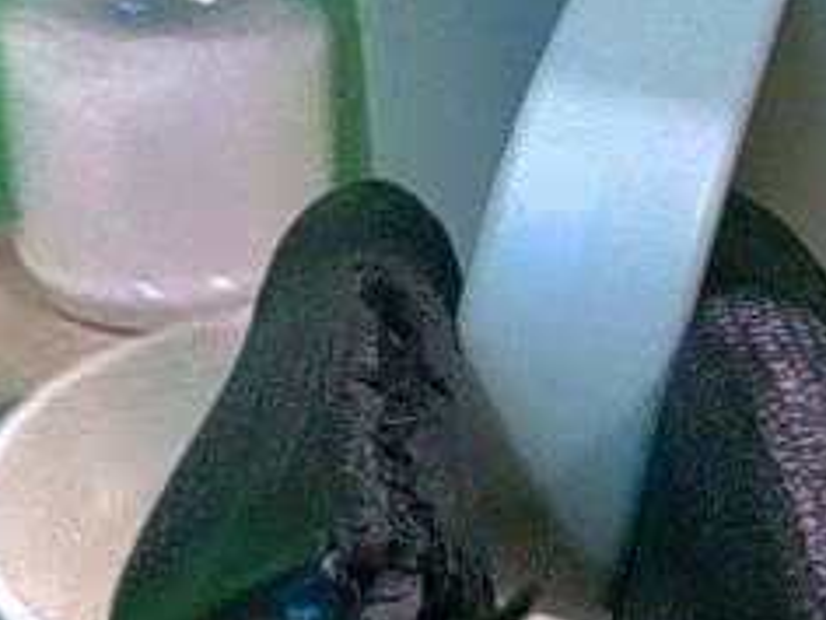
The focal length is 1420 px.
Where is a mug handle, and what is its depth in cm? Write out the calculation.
Pixel: (582, 236)
Edges: (487, 199), (701, 265)
Apparent size = sqrt((701 - 487)^2 + (265 - 199)^2) = 224 px
True size: about 1.2 cm
Distance from the camera = focal length * true size / apparent size = 1420 * 1.2 / 224 = 7.6 cm
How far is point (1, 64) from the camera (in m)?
0.445
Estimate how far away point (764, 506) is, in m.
0.063
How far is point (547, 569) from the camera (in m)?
0.075
